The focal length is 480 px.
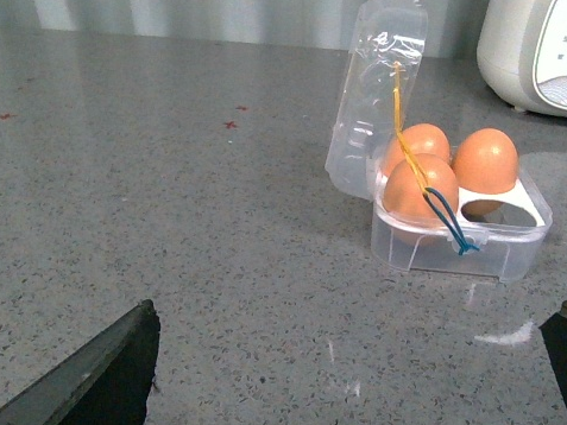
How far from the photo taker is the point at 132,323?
91mm

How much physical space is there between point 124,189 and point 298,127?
176 millimetres

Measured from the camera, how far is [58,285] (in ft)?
0.820

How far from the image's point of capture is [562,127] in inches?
18.30

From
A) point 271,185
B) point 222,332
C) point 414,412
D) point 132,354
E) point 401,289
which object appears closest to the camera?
point 132,354

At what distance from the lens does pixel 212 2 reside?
2.351 ft

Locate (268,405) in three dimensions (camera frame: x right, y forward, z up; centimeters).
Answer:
(-0.6, 19.1, -7.8)

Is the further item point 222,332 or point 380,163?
point 380,163

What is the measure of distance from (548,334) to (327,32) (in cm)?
68.5

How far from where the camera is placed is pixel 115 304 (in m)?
0.238

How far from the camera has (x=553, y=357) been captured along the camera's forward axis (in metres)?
0.095

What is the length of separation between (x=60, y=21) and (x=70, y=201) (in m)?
0.565

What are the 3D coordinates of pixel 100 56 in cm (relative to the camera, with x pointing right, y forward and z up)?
(-24.3, 64.5, 20.8)

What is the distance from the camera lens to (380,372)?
0.671 feet

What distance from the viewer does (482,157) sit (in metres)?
0.277

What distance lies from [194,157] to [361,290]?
0.635 ft

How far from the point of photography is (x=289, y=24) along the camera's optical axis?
0.717m

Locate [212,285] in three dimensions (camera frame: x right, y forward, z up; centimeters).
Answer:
(-3.7, 25.2, -3.9)

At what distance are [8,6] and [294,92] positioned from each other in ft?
1.715

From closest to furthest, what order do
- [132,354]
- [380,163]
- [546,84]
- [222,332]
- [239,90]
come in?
[132,354], [222,332], [380,163], [546,84], [239,90]

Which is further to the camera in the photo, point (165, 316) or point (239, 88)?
point (239, 88)

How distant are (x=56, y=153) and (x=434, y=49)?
556mm

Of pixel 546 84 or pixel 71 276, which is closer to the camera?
pixel 71 276
